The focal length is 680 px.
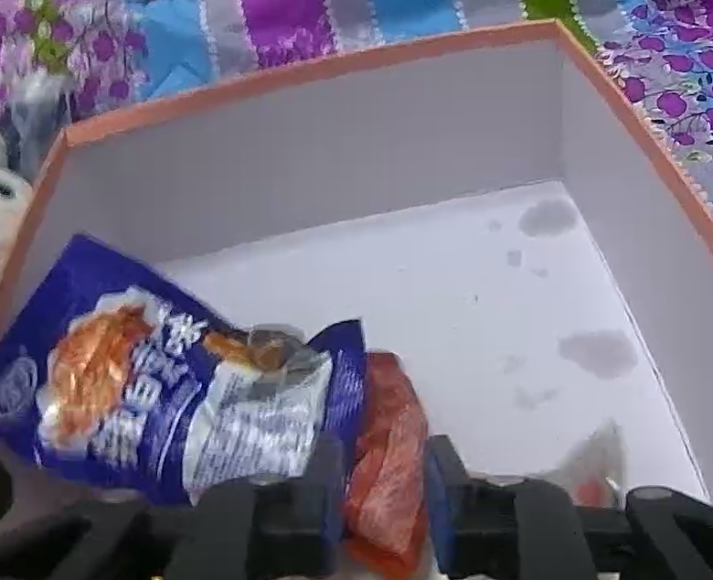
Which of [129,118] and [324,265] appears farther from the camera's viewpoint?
[324,265]

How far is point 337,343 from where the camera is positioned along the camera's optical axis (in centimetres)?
29.3

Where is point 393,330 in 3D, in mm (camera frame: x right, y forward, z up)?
(21, 378, -23)

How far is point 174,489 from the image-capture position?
10.50 inches

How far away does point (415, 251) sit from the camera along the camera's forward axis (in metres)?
0.418

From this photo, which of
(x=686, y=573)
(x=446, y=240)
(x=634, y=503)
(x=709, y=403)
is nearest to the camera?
(x=686, y=573)

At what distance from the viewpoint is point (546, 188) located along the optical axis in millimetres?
429

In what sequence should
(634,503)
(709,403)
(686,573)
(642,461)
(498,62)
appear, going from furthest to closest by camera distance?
(498,62)
(642,461)
(709,403)
(634,503)
(686,573)

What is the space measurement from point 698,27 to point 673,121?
16.2 centimetres

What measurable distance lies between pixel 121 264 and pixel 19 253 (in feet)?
0.177

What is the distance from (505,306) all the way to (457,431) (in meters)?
0.084

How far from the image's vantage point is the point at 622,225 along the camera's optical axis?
33.3 centimetres

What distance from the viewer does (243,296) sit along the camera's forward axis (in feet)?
1.381

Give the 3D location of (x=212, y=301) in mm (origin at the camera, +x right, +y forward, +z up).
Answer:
(-91, 423, -7)

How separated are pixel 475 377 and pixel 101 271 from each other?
19.7cm

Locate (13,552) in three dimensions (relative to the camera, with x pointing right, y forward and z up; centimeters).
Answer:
(-4.3, 7.3, -3.3)

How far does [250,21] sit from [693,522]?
0.602m

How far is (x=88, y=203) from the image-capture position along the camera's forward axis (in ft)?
1.292

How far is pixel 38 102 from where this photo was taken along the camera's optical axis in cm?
51.7

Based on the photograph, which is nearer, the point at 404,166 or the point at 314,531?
the point at 314,531

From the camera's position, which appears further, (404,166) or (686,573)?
(404,166)

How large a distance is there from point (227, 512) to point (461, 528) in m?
0.033

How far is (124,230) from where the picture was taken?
430mm
